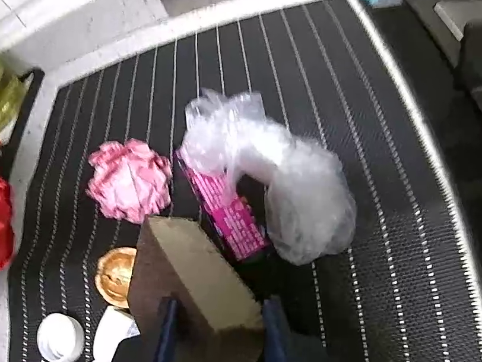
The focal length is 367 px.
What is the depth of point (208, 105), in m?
0.189
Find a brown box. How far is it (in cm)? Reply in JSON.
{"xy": [199, 273], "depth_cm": 13.0}
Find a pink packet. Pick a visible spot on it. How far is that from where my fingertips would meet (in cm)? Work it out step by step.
Where the fingertips would meet: at (219, 319), depth ≈ 12.9 cm
Pink packet: at (226, 214), depth ≈ 18.0 cm
Ahead = object depth - fingertip depth = 18.0 - 12.9 = 5.1 cm
Right of the fingertips ≈ 0.4 cm
Down from the fingertips ≈ -3.9 cm
Distance = √(ahead² + right² + down²) = √(5.1² + 0.4² + (-3.9)²) = 6.4 cm
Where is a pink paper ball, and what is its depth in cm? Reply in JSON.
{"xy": [131, 182], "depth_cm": 20.4}
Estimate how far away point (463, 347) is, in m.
0.139
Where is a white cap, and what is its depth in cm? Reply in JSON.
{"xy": [60, 338], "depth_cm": 21.1}
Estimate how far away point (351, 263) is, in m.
0.178
